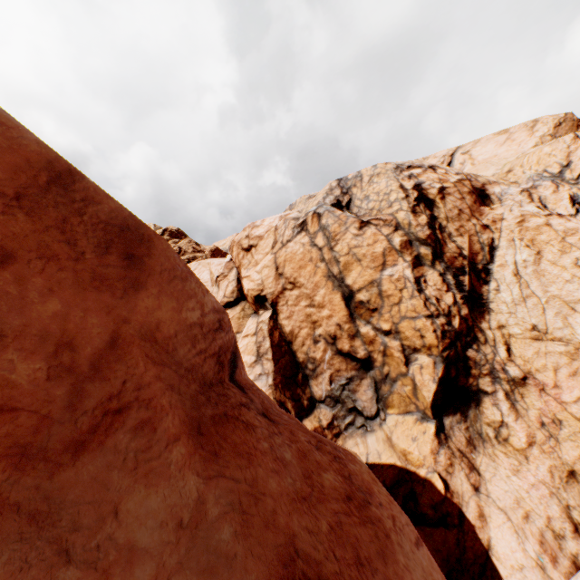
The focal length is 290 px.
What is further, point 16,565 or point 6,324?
point 6,324

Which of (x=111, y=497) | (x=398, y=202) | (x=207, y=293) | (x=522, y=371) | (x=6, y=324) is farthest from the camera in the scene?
(x=398, y=202)

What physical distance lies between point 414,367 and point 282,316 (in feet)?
30.3

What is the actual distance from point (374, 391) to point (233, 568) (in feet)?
60.2

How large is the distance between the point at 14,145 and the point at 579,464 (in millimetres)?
20980

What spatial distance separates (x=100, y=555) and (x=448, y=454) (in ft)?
57.2

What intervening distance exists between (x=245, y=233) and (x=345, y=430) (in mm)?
17403

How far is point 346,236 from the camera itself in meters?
19.4

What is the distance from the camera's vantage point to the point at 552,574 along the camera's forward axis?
11.0m

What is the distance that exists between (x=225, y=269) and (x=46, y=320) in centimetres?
2881

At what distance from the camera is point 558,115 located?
147 ft

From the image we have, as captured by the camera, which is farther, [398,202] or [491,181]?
[491,181]

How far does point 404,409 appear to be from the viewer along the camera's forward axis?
17016 mm

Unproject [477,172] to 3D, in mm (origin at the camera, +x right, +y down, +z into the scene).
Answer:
(18835, -11812, 29188)

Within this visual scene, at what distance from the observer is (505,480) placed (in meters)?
13.8

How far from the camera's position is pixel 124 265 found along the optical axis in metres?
2.14

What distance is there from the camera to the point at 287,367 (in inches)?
776

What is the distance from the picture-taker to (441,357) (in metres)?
16.1

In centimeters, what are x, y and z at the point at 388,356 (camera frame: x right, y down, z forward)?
(594, 403, 1753)

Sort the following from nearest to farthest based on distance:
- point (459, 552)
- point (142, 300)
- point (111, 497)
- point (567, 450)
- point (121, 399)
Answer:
point (111, 497), point (121, 399), point (142, 300), point (459, 552), point (567, 450)

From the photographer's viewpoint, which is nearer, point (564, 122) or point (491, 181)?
point (491, 181)

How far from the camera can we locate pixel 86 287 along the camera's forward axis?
5.99 ft

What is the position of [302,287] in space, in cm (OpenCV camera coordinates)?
(87, -16, 2073)
